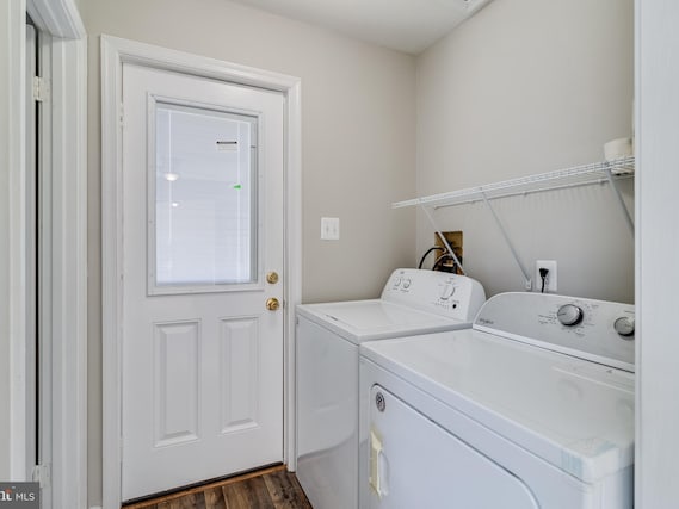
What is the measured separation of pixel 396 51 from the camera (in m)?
2.18

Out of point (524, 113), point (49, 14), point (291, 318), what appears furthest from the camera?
point (291, 318)

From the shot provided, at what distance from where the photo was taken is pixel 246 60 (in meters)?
1.79

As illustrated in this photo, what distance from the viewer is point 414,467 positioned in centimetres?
92

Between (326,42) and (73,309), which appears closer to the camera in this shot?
(73,309)

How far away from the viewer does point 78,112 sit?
1.42m

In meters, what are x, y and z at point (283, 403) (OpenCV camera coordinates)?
(-0.31, 0.82, 1.93)

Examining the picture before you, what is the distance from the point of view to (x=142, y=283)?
1.65 meters

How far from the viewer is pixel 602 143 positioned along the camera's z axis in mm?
1280

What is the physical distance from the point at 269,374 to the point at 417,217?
1.29 metres

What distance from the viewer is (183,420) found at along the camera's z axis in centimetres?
172

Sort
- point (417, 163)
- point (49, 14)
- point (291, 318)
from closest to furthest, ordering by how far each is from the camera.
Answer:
point (49, 14) → point (291, 318) → point (417, 163)

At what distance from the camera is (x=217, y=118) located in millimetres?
1790

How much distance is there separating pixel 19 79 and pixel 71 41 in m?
0.75

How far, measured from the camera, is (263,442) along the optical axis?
6.19 feet

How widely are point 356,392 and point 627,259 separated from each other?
1.04m

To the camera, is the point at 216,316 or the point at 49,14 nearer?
the point at 49,14

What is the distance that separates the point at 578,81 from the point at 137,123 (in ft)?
6.16

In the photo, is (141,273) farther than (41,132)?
Yes

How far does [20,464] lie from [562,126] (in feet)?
6.81

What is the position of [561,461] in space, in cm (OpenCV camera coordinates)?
(37, 35, 59)

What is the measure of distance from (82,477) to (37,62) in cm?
170

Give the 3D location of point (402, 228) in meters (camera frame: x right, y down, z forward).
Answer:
(0.40, -0.16, 2.21)
